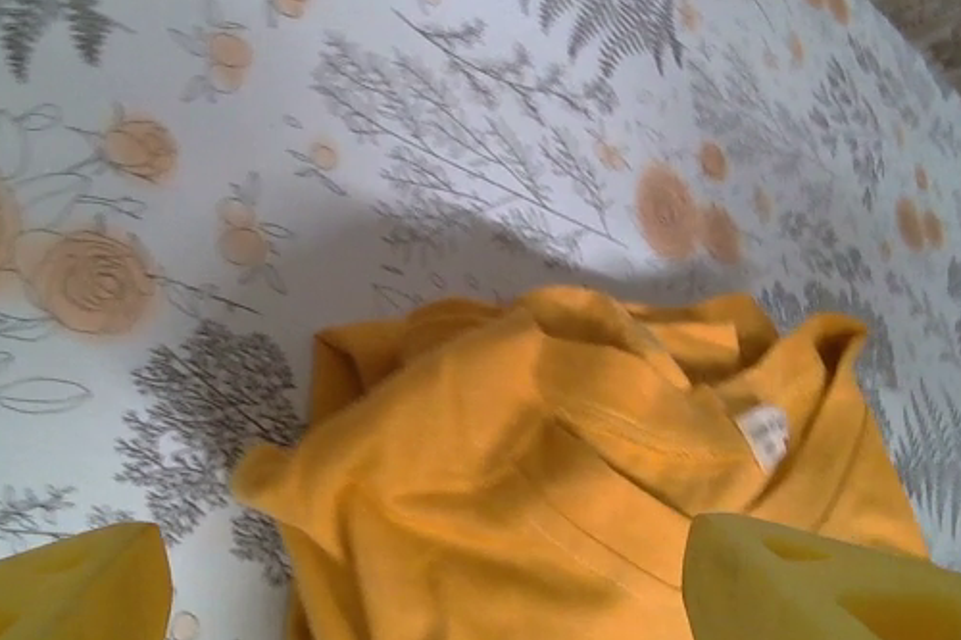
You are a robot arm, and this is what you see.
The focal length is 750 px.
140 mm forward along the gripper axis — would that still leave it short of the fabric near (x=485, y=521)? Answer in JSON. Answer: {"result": false}
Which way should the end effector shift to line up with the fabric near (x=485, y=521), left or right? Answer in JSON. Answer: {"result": "right"}
